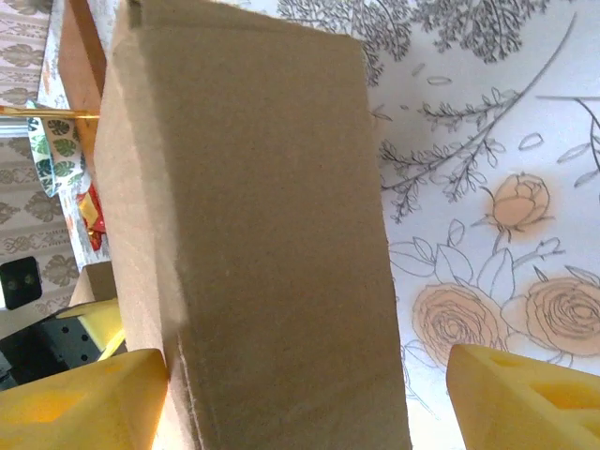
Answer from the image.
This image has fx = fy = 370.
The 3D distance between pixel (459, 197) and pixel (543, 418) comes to 8.9 centimeters.
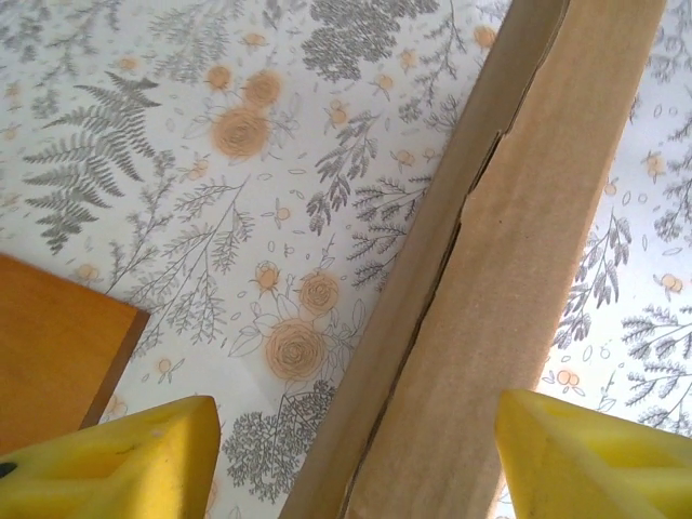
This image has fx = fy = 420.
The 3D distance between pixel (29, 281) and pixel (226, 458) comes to 18.0 centimeters.
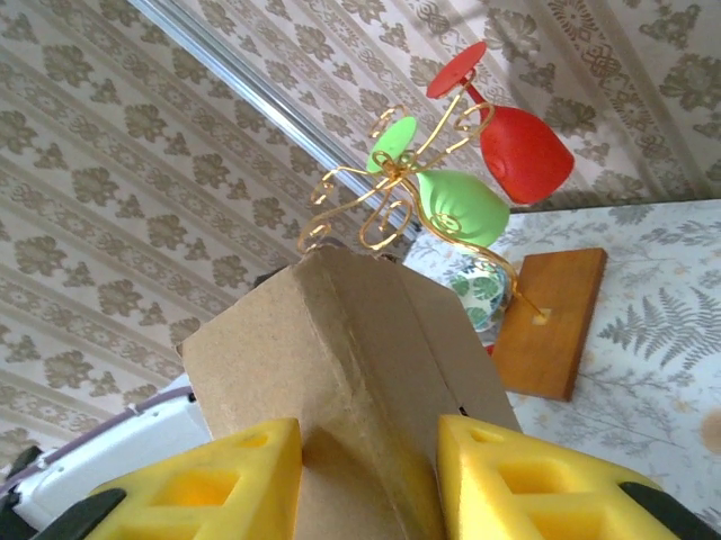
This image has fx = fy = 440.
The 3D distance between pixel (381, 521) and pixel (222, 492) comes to 3.3 centimeters.
